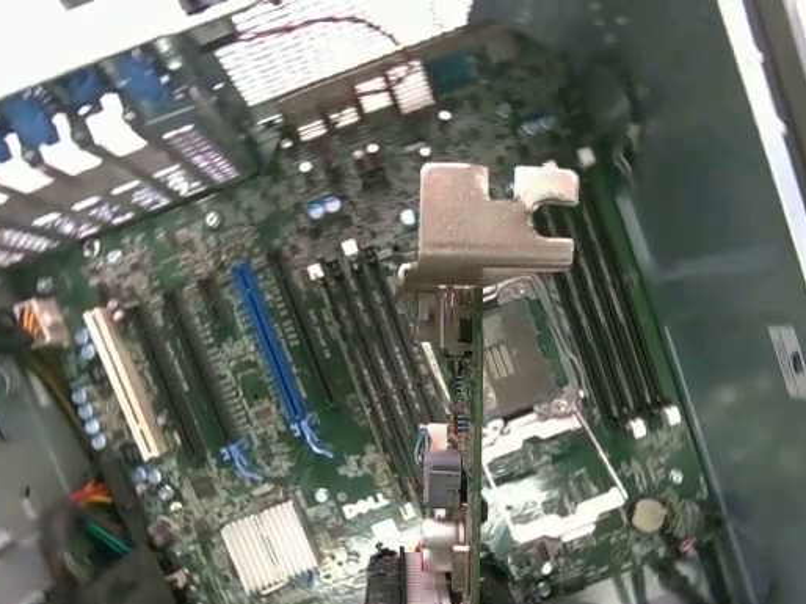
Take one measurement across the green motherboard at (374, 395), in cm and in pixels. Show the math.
Actual span: about 31.0 cm
Edge pixels: (147, 512), (634, 264)
Span in the image = sqrt((634 - 147)^2 + (512 - 264)^2) = 547 px
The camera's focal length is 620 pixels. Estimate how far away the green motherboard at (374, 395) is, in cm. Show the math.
Depth = focal length * actual span / span in the image = 620 * 31.0 / 547 = 35.1 cm
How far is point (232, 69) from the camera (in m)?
0.253
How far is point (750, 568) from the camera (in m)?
0.343
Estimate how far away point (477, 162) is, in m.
0.339
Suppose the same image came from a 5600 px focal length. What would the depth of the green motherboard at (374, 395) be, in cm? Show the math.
Depth = focal length * actual span / span in the image = 5600 * 31.0 / 547 = 317.4 cm
